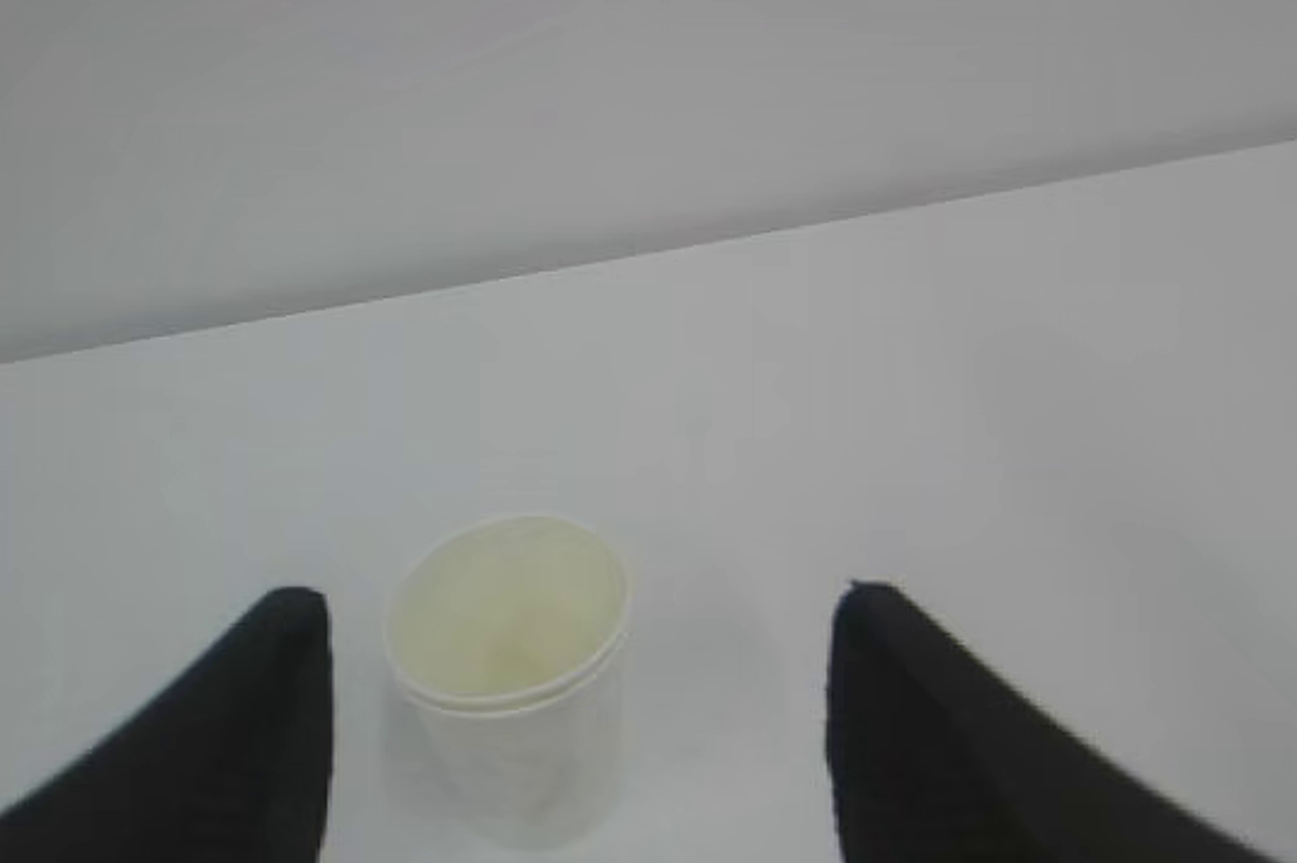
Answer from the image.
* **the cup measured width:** 0.064 m
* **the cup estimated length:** 0.102 m
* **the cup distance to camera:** 0.398 m
